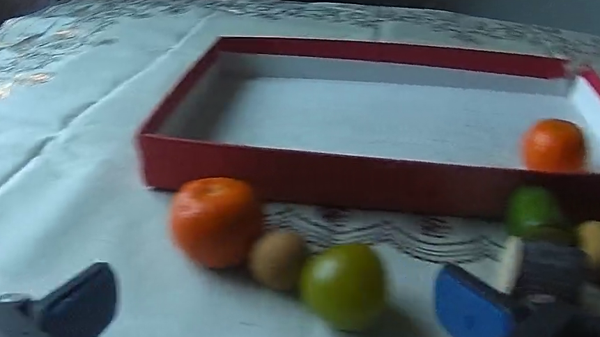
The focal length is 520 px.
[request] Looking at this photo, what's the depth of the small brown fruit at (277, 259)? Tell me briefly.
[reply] Maybe 8.4 in.
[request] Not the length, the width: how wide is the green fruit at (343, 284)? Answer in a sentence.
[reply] I'd estimate 1.3 in.
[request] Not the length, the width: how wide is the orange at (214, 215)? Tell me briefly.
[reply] Roughly 1.6 in.
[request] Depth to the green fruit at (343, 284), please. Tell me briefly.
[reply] Approximately 7.5 in.
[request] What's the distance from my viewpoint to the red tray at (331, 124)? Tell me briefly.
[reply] About 14.1 in.
